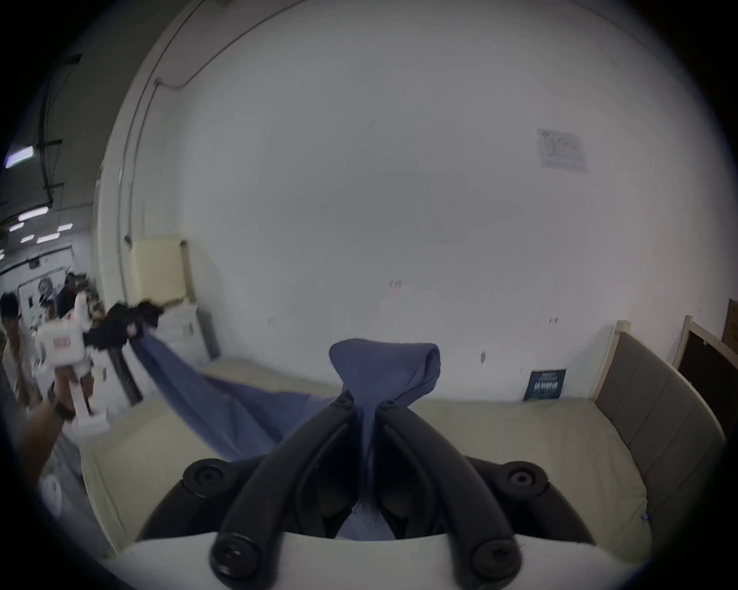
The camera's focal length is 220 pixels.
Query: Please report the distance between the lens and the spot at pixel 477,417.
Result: 64.6 centimeters
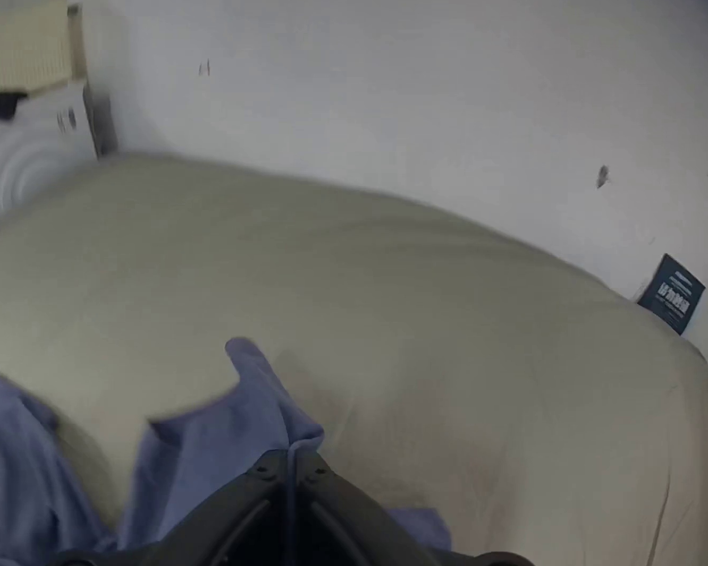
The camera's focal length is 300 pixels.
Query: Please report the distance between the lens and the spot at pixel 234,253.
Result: 37.0 centimeters
